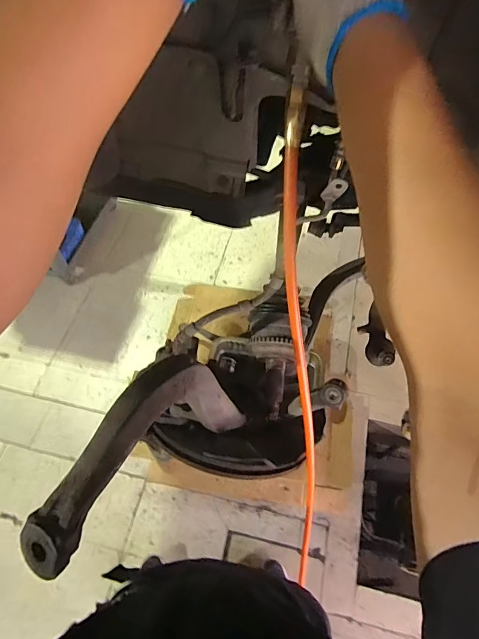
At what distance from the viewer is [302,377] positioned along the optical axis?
450 millimetres

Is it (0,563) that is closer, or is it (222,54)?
(222,54)

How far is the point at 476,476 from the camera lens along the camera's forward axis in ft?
0.679

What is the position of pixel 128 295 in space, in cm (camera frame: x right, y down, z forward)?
(-51.1, -11.3, 180.9)

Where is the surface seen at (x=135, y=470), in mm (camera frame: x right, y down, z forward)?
(-377, 548, 1420)

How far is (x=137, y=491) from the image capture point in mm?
1388

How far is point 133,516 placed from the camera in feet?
4.446

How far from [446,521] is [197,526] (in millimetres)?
1304

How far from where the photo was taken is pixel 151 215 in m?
1.999

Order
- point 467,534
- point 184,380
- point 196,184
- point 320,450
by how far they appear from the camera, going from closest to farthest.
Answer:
point 467,534 < point 184,380 < point 196,184 < point 320,450

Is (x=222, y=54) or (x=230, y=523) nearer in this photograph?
(x=222, y=54)

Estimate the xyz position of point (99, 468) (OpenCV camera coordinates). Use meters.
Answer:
(-0.104, 0.111, 0.292)

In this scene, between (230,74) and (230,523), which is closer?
(230,74)

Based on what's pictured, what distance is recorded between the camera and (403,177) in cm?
23.9

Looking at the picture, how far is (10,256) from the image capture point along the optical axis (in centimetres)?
17.3

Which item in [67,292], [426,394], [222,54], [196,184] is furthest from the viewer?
[67,292]

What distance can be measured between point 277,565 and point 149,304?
114.8 cm

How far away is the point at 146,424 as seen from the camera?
0.318 metres

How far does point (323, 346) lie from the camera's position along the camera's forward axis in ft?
5.211

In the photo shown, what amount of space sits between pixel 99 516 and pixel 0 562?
33.6 centimetres

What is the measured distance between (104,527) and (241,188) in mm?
1262

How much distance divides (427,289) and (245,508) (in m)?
1.319

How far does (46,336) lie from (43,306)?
144 mm
